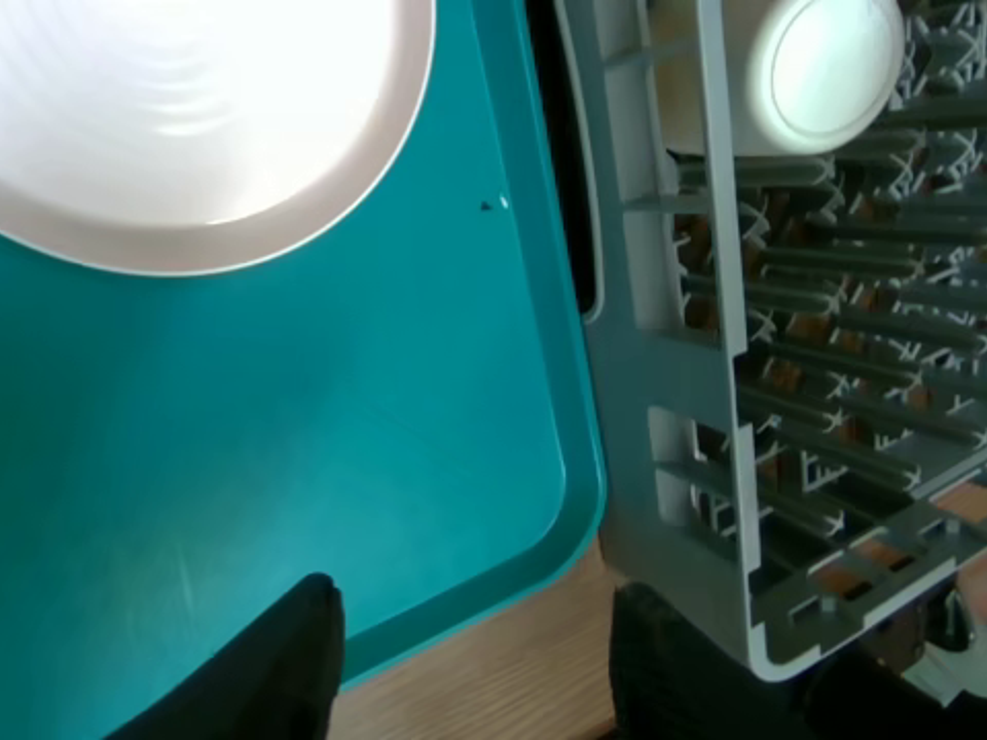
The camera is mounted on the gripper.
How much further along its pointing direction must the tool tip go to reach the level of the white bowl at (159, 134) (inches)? 6.8 in.
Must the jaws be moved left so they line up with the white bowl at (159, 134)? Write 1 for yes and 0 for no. 1
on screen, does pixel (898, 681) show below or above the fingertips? Below.
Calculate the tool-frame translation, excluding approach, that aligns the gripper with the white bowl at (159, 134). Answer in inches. 4.4 in to the left, 1.8 in up.
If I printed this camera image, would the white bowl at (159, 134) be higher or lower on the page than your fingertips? Higher.
